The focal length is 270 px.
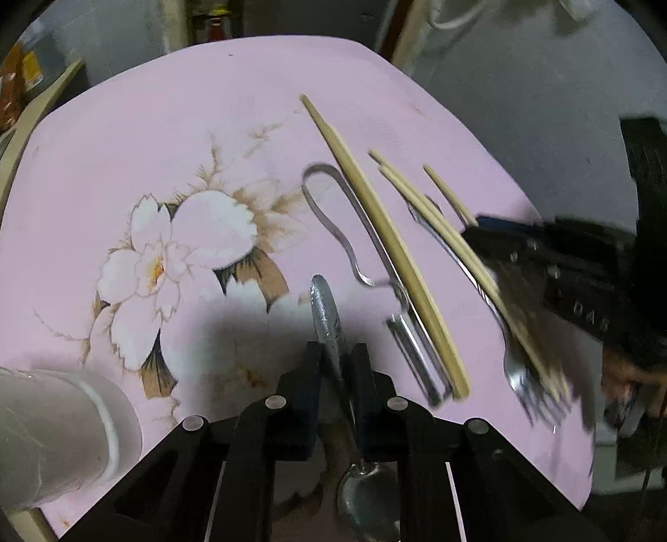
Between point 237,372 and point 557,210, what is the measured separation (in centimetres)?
86.8

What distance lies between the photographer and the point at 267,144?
0.152 metres

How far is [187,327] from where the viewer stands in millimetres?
106

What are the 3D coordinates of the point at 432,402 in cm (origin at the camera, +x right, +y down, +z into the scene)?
(5.0, 6.5, 11.5)

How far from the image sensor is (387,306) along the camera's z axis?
0.130 m

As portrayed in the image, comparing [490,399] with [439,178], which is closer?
[490,399]

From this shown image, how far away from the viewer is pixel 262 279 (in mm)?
121

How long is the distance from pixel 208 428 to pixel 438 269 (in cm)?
13.4

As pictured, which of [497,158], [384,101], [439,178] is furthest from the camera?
[497,158]

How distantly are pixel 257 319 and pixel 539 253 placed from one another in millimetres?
162

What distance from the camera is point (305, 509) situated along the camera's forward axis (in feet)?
0.273

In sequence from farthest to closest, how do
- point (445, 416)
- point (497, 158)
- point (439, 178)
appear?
1. point (497, 158)
2. point (439, 178)
3. point (445, 416)

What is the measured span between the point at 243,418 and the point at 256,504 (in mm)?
32

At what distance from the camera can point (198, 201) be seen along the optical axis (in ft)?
0.424

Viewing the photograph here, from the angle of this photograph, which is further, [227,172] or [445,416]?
[227,172]

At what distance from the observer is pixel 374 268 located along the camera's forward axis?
136mm

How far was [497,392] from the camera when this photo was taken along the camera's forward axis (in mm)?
121

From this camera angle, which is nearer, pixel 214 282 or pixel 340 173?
pixel 214 282

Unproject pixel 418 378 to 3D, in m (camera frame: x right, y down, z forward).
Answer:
(0.042, 0.052, 0.119)

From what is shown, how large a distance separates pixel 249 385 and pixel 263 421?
3.8cm

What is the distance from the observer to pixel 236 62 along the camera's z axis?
0.184 metres

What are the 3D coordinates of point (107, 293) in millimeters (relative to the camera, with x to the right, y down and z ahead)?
(-119, 10, 103)

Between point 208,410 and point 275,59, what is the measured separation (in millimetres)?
284
